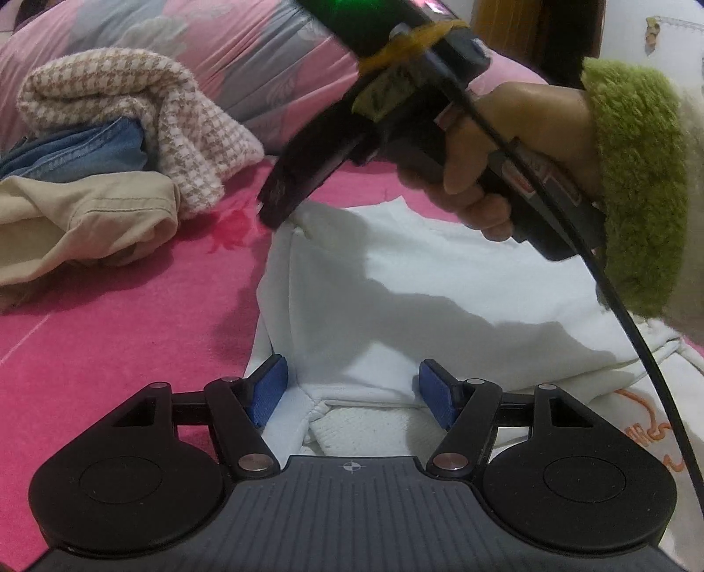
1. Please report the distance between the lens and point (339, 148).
Around 4.7 in.
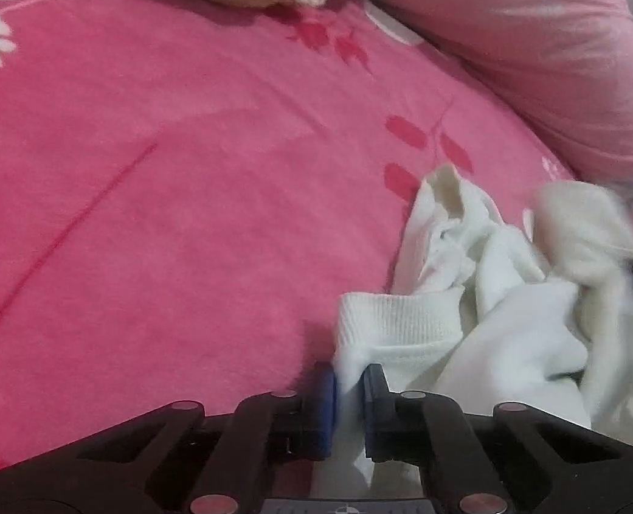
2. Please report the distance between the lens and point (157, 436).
Around 3.2 in.
